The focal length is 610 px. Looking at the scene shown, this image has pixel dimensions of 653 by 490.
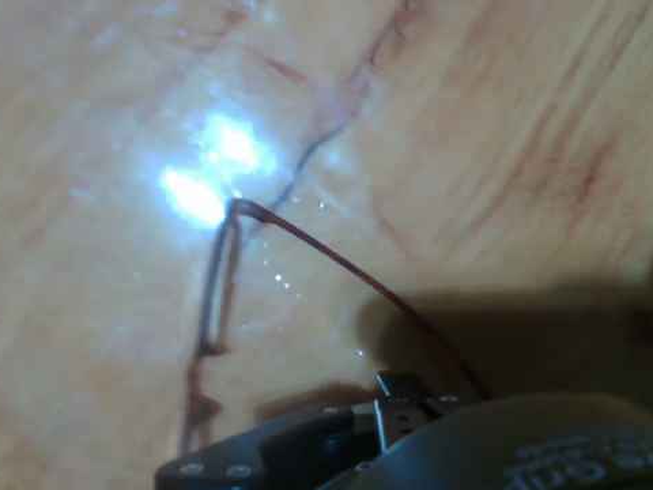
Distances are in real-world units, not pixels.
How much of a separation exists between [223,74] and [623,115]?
15.0 centimetres

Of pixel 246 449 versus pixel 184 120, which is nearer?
pixel 246 449

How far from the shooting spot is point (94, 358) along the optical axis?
0.225m

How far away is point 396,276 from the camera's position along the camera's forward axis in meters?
0.232

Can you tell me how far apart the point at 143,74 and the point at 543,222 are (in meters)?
0.159

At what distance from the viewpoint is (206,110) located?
0.227 meters

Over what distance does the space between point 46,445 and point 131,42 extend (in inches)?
6.02

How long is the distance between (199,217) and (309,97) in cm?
6.1

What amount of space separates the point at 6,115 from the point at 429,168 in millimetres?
158

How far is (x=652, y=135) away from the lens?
0.237 m

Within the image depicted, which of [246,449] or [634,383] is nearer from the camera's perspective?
[246,449]

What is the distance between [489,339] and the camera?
23.4cm

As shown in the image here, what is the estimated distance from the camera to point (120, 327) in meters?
0.226

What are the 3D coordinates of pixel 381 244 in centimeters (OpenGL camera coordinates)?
(2.1, 0.0, -23.2)

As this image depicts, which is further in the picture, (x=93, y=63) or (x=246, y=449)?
(x=93, y=63)

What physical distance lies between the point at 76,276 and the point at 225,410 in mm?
74

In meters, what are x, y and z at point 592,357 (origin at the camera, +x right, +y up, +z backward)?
(0.099, -0.042, -0.237)

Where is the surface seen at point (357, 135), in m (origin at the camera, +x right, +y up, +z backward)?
(0.011, 0.041, -0.231)

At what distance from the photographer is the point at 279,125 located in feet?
0.752

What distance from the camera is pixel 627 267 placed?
9.33 inches

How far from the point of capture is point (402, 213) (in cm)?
23.2
